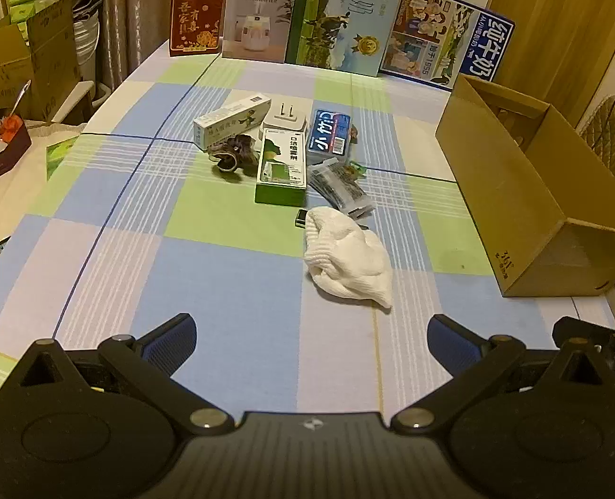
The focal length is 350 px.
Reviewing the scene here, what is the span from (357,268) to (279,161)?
170 mm

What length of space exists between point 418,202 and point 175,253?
1.005ft

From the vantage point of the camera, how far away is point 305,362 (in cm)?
28.5

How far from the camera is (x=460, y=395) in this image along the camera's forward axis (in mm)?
67

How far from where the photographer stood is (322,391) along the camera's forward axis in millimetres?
270

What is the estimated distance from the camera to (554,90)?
2.555 ft

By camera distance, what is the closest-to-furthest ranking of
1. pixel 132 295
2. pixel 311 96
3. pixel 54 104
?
1. pixel 132 295
2. pixel 311 96
3. pixel 54 104

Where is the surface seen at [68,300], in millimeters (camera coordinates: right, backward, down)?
(-223, -274, 50)

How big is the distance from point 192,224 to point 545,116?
62.0 cm

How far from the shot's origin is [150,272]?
313 mm

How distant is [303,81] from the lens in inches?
24.15

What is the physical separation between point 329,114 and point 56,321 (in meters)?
0.417

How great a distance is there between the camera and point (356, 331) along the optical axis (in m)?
0.312

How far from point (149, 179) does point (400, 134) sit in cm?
39.4

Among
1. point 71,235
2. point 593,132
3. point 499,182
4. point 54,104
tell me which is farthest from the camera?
point 54,104

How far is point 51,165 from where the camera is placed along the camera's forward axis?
612 millimetres

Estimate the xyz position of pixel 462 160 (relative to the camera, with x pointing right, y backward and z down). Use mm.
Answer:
(228, -473, -129)

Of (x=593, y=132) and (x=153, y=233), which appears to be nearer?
(x=153, y=233)

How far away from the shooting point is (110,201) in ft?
1.180

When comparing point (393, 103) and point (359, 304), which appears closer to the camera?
point (359, 304)

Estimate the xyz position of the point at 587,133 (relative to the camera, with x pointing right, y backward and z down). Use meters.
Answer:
(0.827, -0.758, -0.329)

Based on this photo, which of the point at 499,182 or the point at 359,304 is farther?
the point at 499,182

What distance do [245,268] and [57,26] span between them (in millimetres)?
1236
